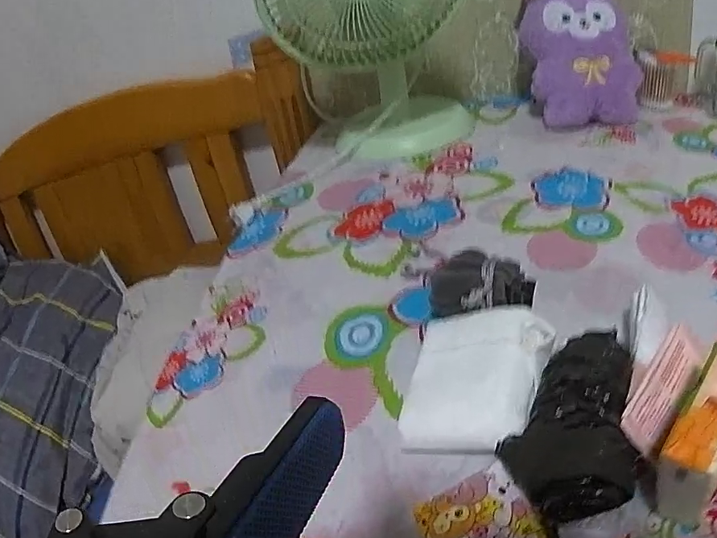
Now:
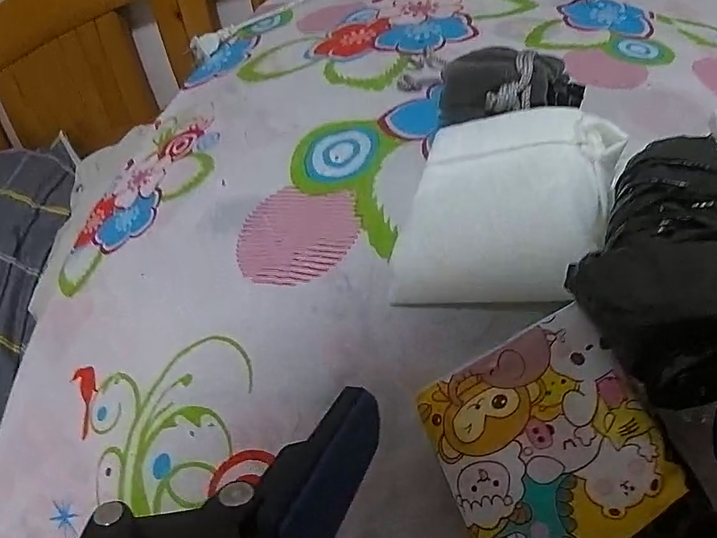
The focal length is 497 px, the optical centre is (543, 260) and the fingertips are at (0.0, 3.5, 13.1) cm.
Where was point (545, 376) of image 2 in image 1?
[484, 499]
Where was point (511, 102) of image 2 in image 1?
[479, 302]
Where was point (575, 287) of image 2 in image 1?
[500, 455]
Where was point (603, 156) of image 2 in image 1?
[540, 346]
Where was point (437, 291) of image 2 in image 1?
[428, 443]
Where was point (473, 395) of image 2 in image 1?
[444, 509]
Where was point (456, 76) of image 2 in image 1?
[440, 282]
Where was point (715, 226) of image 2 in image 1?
[593, 410]
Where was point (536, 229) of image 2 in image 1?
[489, 404]
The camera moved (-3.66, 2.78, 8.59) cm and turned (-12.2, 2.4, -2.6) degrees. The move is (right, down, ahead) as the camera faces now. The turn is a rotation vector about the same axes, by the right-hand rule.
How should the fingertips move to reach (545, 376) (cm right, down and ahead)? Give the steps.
In image 1: (484, 499)
Lens distortion: too large to triangulate
Depth ~ 11.4 cm
Right of the camera = (x - centre x) * depth / focal length = (545 - 543) * 11.4 / 497 = 0.0 cm
Down from the camera = (y - centre y) * depth / focal length = (376 - 260) * 11.4 / 497 = 2.7 cm
From the fingertips = (right, down, depth) - fingertips = (0.0, 2.7, 11.4) - (0.0, 3.5, 13.1) = (0.0, -0.8, -1.7) cm
Would the fingertips close on that exact spot? maybe
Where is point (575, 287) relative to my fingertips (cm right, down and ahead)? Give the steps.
In image 1: (500, 455)
Lens distortion: small
With the camera's turn undone = (500, 455) rotated by (12.2, -2.4, 2.6) degrees = (476, 339)
Parallax in x = 476 - 575 = -99 px
Pixels from centre = 476 - 543 = -67 px
Depth = (focal length * move right - pixels from centre * move ahead) / parallax = (497 * (-3.66) - (-67) * 8.59) / (-99) = (-1819.02 - (-575.53)) / (-99) = -1243.49 / (-99) = 12.6 cm
Right of the camera = (x - centre x) * depth / focal length = (575 - 543) * 12.6 / 497 = 0.8 cm
Down from the camera = (y - centre y) * depth / focal length = (287 - 260) * 12.6 / 497 = 0.7 cm
From the fingertips = (right, down, depth) - fingertips = (0.8, 0.7, 12.6) - (0.0, 3.5, 13.1) = (0.8, -2.8, -0.5) cm
Would the fingertips close on that exact spot? no
